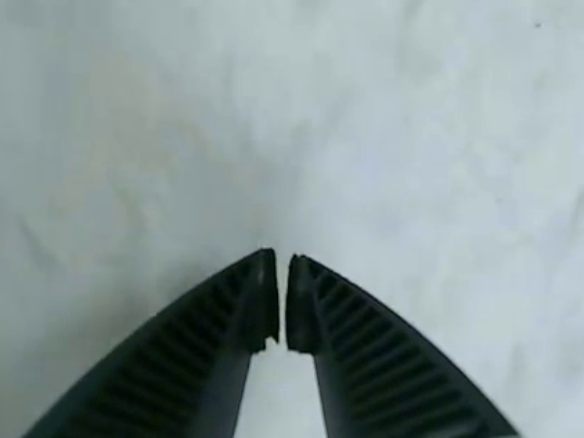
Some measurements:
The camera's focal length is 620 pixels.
Query: Estimate how far from the lens point x=186, y=435 is.
A) 8.8 cm B) 24.6 cm C) 41.2 cm D) 14.7 cm
Result: A)
Query: Compute the depth of point x=245, y=274 in camera coordinates.
A) 12.5 cm B) 24.0 cm C) 46.0 cm
Result: A)
Query: What's the range from the camera to point x=238, y=301?
A) 24.8 cm B) 11.7 cm
Result: B)
Query: Report the depth value at point x=422, y=17.
A) 14.2 cm B) 24.4 cm
Result: A)
Query: If I'm looking through this camera, how far away is point x=444, y=235?
A) 14.1 cm B) 8.7 cm
Result: A)
Query: How far does point x=374, y=152 lie from the point of view of this shot?
A) 14.2 cm B) 8.4 cm C) 5.0 cm
Result: A)
Query: i need the depth for point x=6, y=312
A) 14.4 cm B) 29.0 cm
Result: A)
